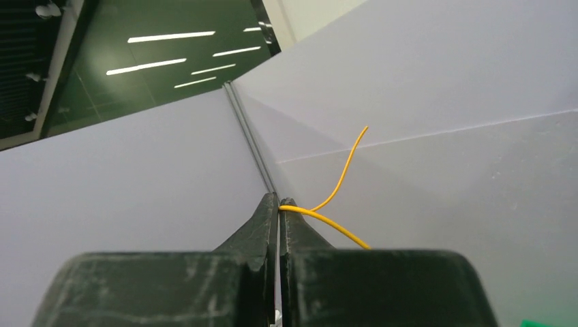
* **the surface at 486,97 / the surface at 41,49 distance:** 184 inches
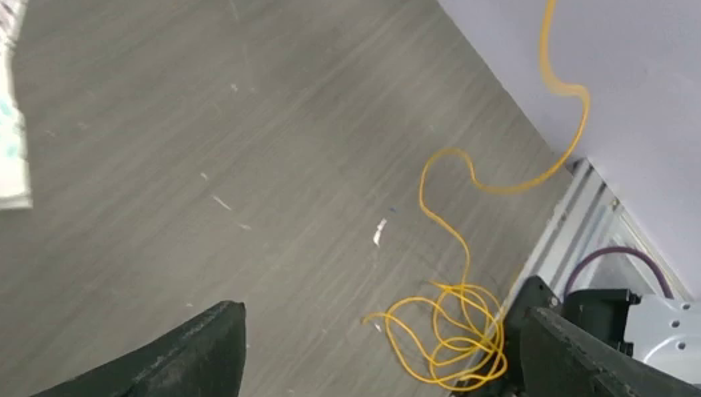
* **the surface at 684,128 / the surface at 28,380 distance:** 27 inches
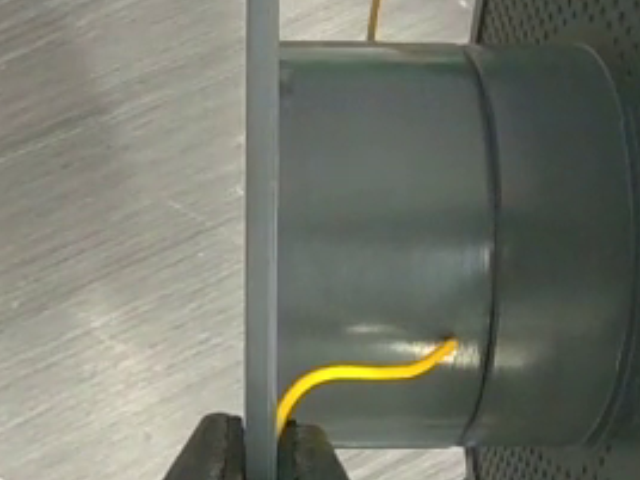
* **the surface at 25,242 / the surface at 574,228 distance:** 12 inches
